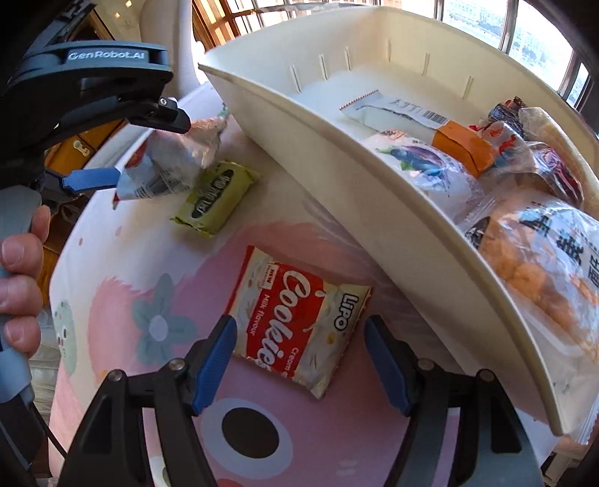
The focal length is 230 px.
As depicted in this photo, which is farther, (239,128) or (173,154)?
(239,128)

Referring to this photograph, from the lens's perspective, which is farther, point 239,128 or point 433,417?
point 239,128

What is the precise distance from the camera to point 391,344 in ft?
0.284

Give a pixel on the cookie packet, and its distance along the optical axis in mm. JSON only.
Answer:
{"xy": [295, 318], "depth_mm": 120}

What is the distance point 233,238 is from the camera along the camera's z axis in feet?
0.521

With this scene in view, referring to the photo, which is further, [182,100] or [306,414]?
[182,100]

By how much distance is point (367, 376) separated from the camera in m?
0.116

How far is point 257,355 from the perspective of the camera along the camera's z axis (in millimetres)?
118

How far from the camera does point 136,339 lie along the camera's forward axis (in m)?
0.150

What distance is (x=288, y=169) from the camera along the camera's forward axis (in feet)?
0.505

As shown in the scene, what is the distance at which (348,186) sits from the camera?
0.274 feet

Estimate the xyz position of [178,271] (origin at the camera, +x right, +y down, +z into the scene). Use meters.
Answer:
(-0.095, 0.010, 0.160)

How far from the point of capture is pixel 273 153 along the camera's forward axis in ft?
0.503

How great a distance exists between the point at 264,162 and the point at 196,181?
57mm

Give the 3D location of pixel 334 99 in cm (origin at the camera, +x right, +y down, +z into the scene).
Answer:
(3.4, -15.7, 18.5)

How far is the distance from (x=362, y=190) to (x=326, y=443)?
5.57 inches

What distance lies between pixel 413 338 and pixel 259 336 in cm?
9.0

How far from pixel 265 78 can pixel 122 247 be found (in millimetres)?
220
